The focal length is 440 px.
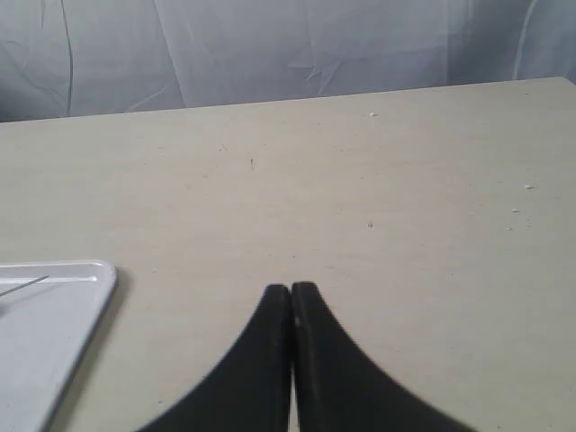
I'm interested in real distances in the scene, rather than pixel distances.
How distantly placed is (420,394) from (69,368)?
0.238 m

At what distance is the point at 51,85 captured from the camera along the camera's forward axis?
33.08 inches

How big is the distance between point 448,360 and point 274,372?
0.846 feet

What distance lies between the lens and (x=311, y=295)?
4.23 inches

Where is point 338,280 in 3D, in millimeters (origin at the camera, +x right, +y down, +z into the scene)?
(43, 68, 363)

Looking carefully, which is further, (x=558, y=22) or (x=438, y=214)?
(x=558, y=22)

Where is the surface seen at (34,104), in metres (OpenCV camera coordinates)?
(-0.489, -0.179, 0.868)

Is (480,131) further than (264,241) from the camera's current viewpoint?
Yes

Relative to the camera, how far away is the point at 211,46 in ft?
2.546

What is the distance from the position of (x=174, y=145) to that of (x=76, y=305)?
27.7cm

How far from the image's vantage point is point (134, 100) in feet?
2.784

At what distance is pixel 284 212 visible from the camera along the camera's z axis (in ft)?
1.461

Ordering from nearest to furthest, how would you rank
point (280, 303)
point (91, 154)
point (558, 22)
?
1. point (280, 303)
2. point (91, 154)
3. point (558, 22)

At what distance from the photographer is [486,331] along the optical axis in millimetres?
311

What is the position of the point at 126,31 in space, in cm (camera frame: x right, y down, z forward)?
(-27.6, -28.6, 76.9)

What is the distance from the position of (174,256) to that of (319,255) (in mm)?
134

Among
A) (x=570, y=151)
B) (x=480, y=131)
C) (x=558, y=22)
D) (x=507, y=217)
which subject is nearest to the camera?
(x=507, y=217)

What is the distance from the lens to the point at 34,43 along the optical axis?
79.1 cm

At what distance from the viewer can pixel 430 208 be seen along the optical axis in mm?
431

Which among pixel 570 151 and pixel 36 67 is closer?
pixel 570 151

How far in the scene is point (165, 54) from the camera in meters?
0.790

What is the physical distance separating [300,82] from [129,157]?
360 millimetres

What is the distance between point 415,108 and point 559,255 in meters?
0.310
